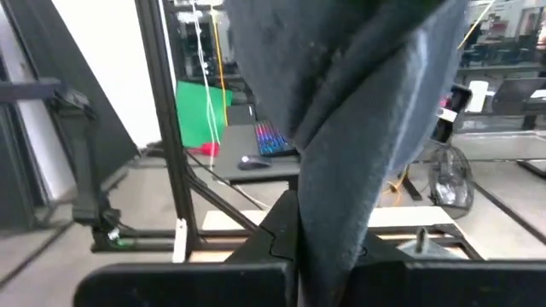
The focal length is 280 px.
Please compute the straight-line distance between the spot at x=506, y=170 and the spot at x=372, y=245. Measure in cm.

366.9 centimeters

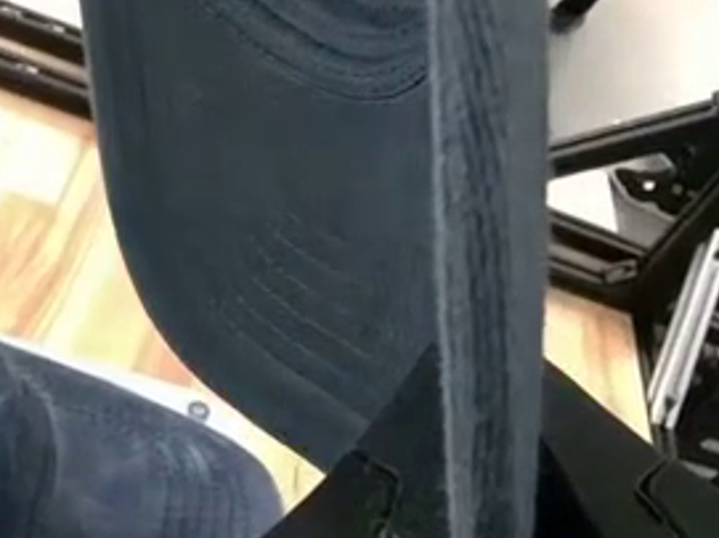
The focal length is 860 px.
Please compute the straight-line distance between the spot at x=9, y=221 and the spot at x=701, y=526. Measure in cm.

53.9 centimeters

